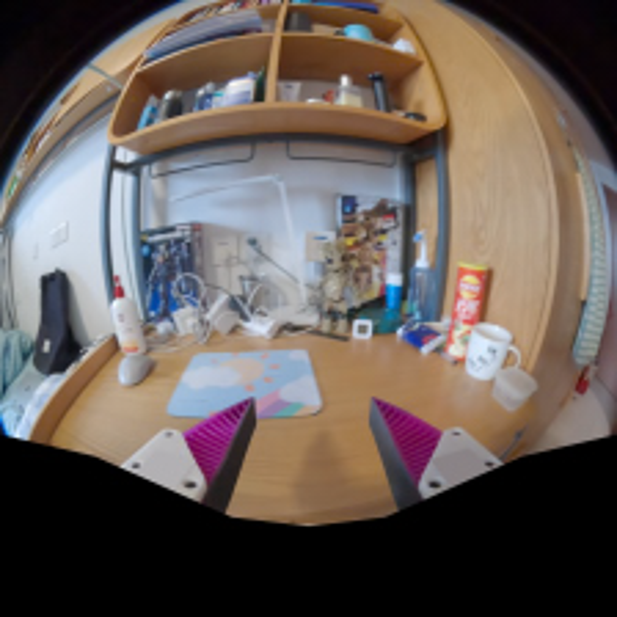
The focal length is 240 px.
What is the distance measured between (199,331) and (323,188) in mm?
543

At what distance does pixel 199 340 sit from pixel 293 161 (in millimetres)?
576

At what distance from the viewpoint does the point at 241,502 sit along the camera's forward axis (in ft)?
0.614

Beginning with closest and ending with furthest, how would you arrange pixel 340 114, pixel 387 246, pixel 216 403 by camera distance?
pixel 216 403 → pixel 340 114 → pixel 387 246

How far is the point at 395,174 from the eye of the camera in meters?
0.671

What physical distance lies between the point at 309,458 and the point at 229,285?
589mm

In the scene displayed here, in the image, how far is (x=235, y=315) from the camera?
60.6 cm

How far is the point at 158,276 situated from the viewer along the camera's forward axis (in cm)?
60.9

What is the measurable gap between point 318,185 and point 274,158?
0.528 ft

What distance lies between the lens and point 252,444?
0.911ft

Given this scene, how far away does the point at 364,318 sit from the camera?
611 mm

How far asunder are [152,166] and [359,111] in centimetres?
63.9

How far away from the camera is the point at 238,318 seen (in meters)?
0.616

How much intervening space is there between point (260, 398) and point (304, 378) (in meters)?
0.091

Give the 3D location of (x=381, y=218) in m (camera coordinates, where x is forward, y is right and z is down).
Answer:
(0.641, 0.209, -0.256)

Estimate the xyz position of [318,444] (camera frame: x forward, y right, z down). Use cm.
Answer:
(28.1, 1.2, 18.0)

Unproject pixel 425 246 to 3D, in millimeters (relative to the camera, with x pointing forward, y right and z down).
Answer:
(567, 306, -161)

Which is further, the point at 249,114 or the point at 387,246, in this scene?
the point at 387,246

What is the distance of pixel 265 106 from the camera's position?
344 millimetres

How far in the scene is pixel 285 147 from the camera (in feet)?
1.994

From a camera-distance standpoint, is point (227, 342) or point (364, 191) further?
point (364, 191)

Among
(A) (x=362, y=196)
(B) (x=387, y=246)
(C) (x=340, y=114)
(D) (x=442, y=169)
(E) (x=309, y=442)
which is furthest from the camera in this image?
(B) (x=387, y=246)

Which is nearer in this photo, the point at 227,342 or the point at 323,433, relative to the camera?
the point at 323,433
